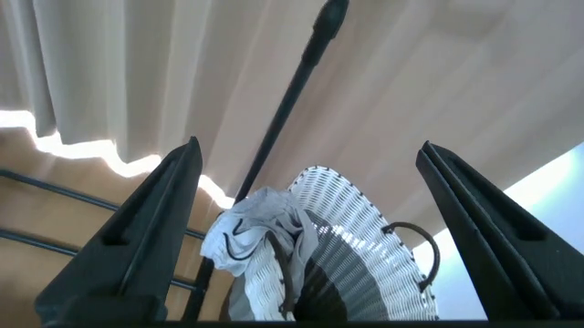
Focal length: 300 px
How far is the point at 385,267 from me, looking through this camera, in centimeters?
66.9

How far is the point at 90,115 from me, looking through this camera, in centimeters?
94.5

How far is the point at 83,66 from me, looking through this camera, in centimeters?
82.6

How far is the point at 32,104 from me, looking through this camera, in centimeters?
88.4

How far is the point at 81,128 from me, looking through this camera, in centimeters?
95.5

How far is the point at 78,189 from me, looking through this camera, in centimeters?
88.3

